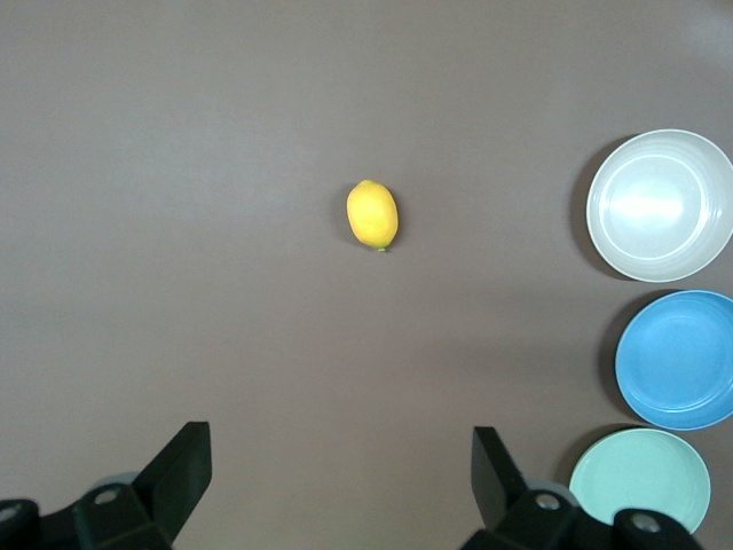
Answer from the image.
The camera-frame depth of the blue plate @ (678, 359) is 0.62 metres.
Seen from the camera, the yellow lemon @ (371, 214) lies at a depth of 0.55 metres.
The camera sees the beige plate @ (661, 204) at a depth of 0.59 metres.
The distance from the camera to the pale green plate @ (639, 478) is 0.64 metres.
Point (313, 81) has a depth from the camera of 0.59 metres.
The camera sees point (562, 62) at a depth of 0.58 metres.
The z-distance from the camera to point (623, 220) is 0.59 metres.
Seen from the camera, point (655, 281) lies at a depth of 0.59 metres.
